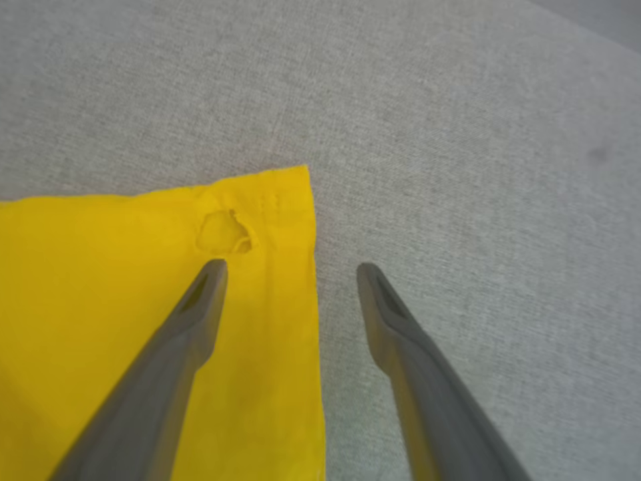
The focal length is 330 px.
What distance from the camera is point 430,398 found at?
0.068 metres

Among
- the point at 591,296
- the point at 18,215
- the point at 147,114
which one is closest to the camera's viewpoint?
the point at 18,215

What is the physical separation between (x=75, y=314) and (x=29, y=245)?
0.099 ft

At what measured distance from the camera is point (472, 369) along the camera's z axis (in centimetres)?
14.1

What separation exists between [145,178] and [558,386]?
0.625 ft

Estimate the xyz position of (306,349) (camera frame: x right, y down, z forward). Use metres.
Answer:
(-0.005, 0.039, 0.121)

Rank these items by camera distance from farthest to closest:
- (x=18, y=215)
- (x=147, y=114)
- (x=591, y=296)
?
(x=591, y=296) > (x=147, y=114) > (x=18, y=215)

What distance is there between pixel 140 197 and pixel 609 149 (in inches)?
8.61

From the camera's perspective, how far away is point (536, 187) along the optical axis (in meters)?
0.161

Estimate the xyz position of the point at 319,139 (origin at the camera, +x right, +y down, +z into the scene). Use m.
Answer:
(0.000, -0.042, 0.140)

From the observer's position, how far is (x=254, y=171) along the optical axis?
0.433ft

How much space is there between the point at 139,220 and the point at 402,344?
96 millimetres

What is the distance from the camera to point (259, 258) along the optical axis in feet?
0.391

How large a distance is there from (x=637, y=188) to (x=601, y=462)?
0.128 m

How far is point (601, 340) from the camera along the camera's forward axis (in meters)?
0.157

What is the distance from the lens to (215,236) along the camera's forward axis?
11.9 centimetres

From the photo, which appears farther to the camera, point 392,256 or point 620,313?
point 620,313

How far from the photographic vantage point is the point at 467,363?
14.1cm

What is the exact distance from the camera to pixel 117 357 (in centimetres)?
10.6

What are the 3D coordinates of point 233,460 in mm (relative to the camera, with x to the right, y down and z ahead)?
(-29, 75, 109)

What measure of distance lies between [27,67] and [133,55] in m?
0.043

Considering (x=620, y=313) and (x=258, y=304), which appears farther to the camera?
(x=620, y=313)
